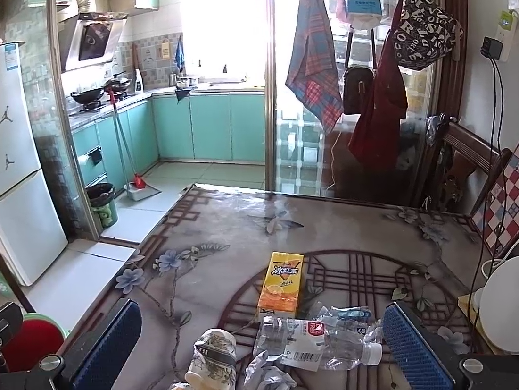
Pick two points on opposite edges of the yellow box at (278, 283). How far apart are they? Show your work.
Actual size ≈ 5.6 cm
Edge pixels: (264, 281), (299, 287)
Size in pixels = √((299 - 264)² + (287 - 281)²) = 36 px
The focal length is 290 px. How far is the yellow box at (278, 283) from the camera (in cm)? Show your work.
Depth = focal length × actual size / size in pixels = 290 × 5.6 / 36 = 45.1 cm
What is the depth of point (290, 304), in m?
0.411
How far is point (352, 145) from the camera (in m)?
1.056
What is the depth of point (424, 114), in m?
1.019
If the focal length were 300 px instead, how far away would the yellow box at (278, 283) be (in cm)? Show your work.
Depth = focal length × actual size / size in pixels = 300 × 5.6 / 36 = 46.7 cm
